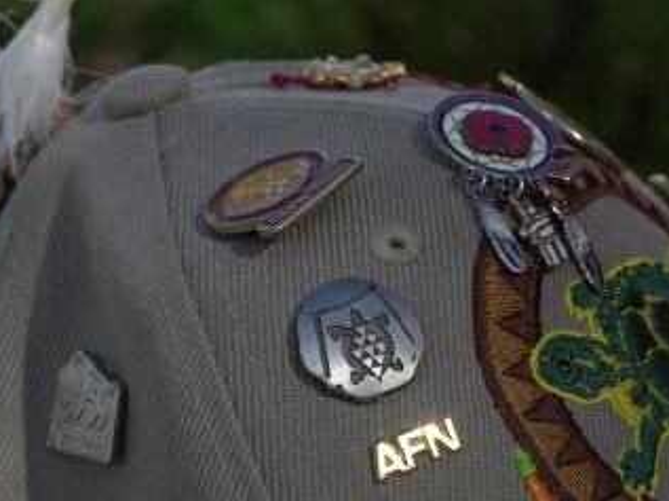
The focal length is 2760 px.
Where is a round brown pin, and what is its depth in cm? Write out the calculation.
Position in the image: (275, 193)
Opposite edges: (207, 220), (359, 159)
Apparent span = √((359 - 207)² + (220 - 159)²) = 164 px
True span ≈ 2.9 cm
Distance = focal length · true span / apparent span = 2760 · 2.9 / 164 = 48.8 cm
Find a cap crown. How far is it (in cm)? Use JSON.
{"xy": [294, 495], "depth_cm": 47.6}
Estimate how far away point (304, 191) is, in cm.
49.2
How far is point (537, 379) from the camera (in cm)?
49.2
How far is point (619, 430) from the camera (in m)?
0.499
